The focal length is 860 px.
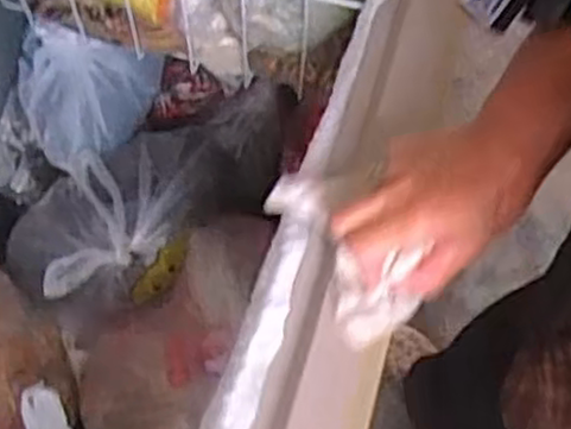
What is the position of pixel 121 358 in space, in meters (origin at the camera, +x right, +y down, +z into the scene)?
(-0.159, 0.139, 0.847)

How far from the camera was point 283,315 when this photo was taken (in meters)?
0.518

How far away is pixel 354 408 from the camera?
1.605 feet

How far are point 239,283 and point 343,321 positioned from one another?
0.409 metres

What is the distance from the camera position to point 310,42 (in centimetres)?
72.9

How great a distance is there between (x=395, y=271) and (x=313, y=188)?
7.6cm

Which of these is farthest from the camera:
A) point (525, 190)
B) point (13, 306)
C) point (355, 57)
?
point (13, 306)

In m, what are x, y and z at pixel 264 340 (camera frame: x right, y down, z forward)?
(-0.012, 0.074, 0.513)

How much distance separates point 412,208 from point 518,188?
0.060 metres

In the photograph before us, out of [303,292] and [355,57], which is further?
[355,57]

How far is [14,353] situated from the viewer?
2.683 ft

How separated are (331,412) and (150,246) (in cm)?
42.3

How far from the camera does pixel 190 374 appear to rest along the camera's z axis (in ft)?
2.697

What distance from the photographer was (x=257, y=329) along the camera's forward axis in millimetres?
520

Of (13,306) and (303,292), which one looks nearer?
(303,292)

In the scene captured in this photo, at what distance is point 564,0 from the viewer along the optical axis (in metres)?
0.414

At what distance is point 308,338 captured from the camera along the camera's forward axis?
0.498 m

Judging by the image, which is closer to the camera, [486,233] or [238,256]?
[486,233]

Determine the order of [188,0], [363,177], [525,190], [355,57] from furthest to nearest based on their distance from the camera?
[188,0] → [355,57] → [363,177] → [525,190]

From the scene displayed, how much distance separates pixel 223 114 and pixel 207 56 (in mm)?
186

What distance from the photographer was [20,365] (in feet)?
2.683

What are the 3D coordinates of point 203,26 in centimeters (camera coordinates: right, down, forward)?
(-7.3, -16.7, 75.6)

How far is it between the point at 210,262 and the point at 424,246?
44.4 centimetres
